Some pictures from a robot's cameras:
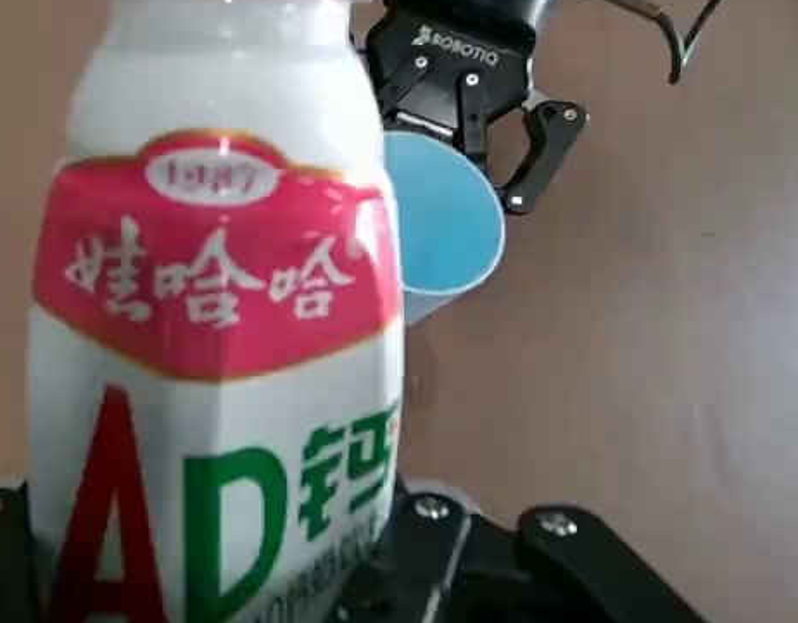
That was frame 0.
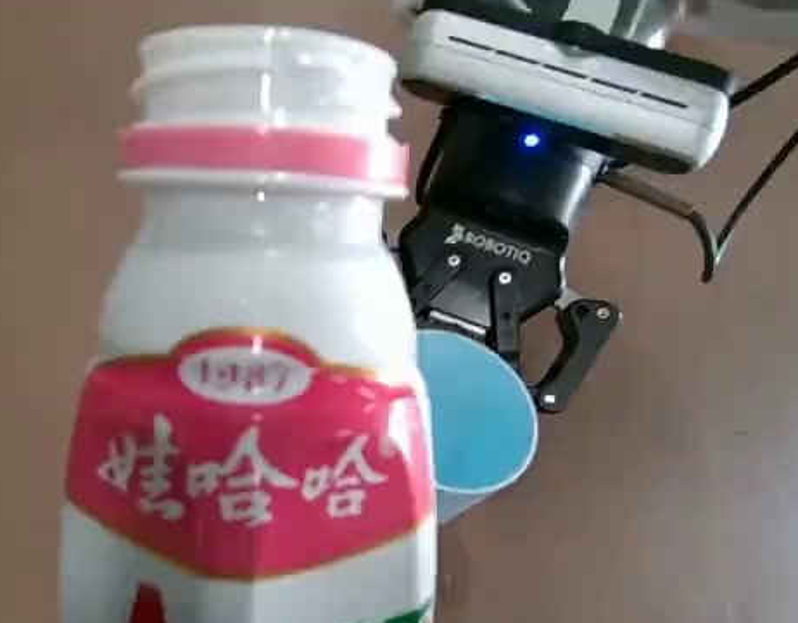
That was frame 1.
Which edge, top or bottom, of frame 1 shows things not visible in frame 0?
top
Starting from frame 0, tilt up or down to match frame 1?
up
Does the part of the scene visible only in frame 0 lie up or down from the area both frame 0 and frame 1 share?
down
